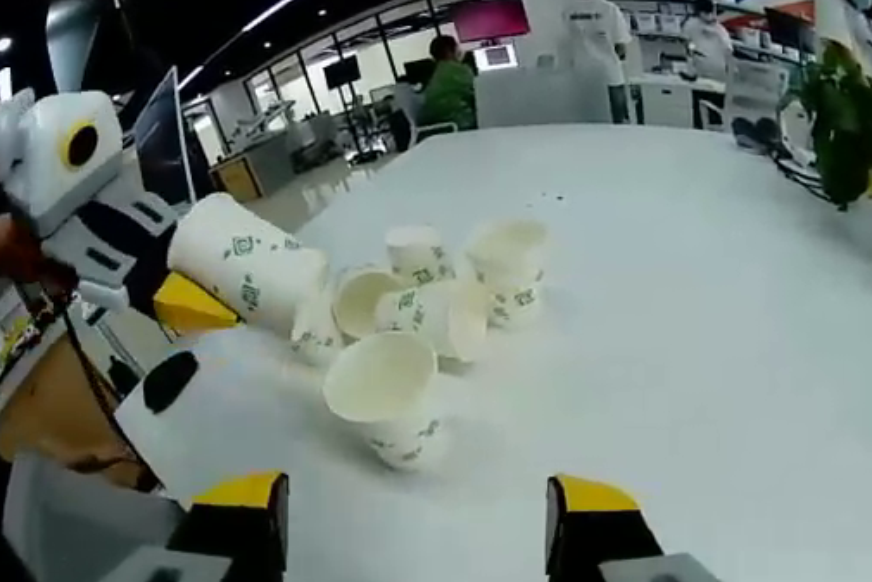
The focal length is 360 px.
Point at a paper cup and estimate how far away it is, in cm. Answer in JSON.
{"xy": [380, 379], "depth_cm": 22.8}
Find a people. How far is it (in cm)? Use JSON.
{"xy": [598, 33], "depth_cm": 151.0}
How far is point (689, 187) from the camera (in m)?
0.469
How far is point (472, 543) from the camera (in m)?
0.191
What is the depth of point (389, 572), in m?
0.186
